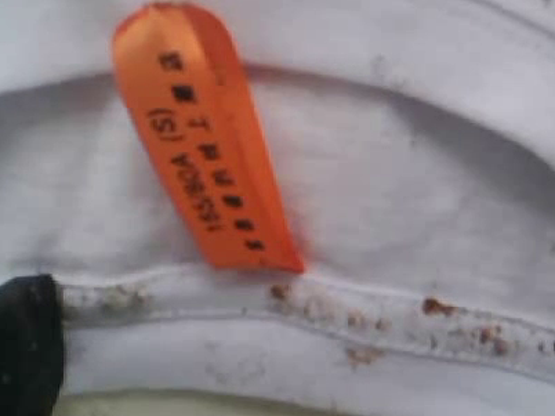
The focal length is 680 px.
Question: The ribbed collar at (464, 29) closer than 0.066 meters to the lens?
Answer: no

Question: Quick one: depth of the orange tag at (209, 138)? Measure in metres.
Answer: around 0.097 meters

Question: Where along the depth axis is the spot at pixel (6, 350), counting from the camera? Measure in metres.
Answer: around 0.106 meters

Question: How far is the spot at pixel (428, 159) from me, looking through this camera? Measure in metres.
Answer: around 0.111 meters

